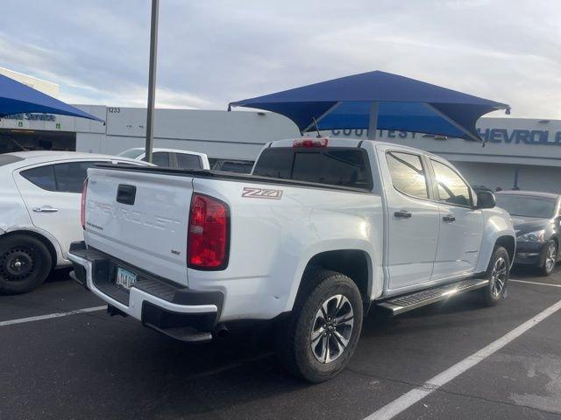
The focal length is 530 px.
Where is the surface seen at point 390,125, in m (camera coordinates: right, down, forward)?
(2.08, -1.60, 9.99)

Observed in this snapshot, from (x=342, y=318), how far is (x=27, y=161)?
14.1 ft

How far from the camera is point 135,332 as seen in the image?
5055 millimetres

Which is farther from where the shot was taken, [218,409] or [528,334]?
[528,334]

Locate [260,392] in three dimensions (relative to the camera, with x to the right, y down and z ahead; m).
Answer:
(-0.15, 1.36, 3.92)

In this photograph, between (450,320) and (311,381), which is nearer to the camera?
(311,381)

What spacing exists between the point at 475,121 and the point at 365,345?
4925mm

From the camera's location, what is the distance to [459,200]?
5805 millimetres

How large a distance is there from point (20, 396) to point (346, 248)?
8.34ft

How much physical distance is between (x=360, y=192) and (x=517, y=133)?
2535 cm

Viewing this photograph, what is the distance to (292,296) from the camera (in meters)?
3.71

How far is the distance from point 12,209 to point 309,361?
3.92 meters

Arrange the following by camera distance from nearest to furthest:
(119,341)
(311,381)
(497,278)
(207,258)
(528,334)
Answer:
(207,258) < (311,381) < (119,341) < (528,334) < (497,278)

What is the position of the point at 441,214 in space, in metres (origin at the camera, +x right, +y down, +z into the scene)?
(1.62, 0.05, 5.34)

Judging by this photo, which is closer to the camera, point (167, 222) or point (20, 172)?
point (167, 222)

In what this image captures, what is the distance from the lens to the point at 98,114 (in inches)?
1395

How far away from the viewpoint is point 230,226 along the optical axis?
330cm

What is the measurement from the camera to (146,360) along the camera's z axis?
441 centimetres

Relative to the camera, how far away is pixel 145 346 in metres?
4.73

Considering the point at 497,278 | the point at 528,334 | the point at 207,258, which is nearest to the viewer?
the point at 207,258

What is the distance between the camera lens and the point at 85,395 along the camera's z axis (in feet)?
12.1

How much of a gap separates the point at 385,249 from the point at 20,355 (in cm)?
316

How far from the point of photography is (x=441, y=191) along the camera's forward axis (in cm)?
556
